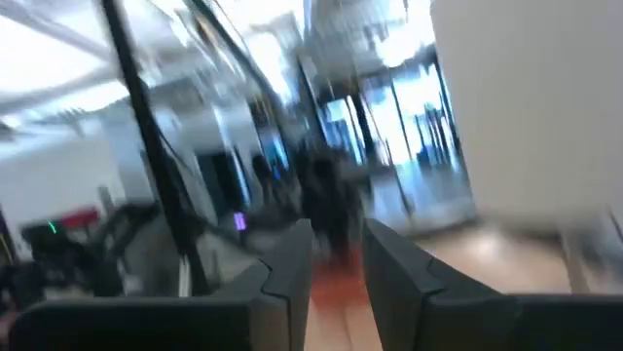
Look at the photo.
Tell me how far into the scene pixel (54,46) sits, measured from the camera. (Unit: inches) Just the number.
110.0
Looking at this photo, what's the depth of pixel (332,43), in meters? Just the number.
3.227
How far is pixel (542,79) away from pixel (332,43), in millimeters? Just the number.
3236
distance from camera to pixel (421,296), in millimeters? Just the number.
63
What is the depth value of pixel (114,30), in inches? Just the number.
28.2
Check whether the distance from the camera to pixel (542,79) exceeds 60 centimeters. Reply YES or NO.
NO
